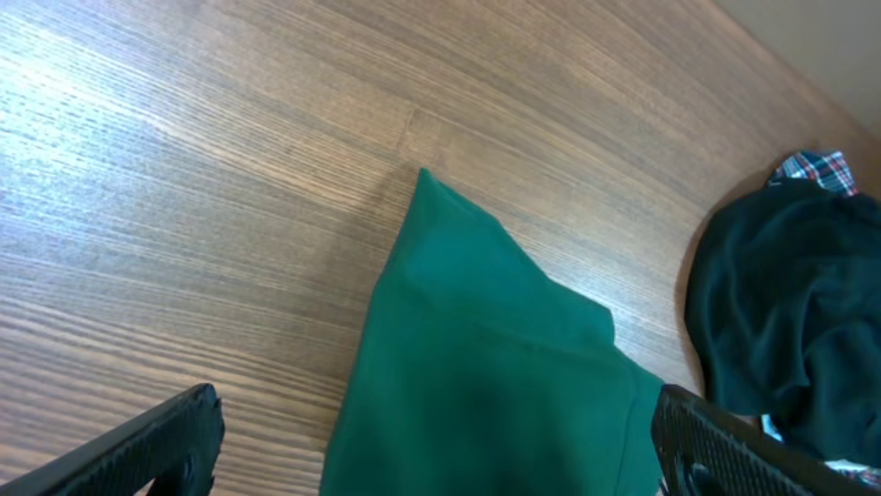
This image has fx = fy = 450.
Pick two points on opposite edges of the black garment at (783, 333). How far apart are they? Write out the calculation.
Physical span ~ 28.6 cm
Opposite edges: (783, 181), (783, 433)
Span in the image = 433 - 181 = 252 px
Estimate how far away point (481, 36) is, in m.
0.39
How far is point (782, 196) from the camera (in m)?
0.50
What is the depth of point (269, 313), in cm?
31.7
